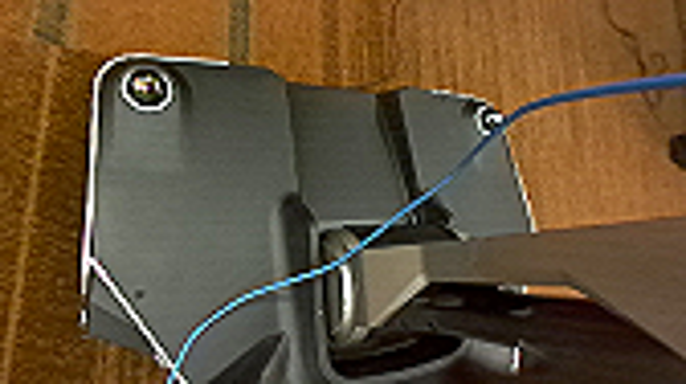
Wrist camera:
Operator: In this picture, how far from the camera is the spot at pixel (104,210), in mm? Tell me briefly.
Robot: The depth of the spot at pixel (104,210) is 384 millimetres.
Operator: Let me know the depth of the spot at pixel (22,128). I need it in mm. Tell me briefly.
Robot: Along the camera's viewing axis, the spot at pixel (22,128) is 610 millimetres out.
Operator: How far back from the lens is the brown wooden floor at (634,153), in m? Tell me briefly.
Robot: The depth of the brown wooden floor at (634,153) is 1.35 metres.
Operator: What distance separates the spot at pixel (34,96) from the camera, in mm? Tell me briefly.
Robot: From the lens, the spot at pixel (34,96) is about 622 millimetres away.
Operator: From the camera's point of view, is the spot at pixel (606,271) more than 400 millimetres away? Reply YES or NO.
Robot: NO
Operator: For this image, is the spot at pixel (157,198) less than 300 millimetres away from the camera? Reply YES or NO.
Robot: NO
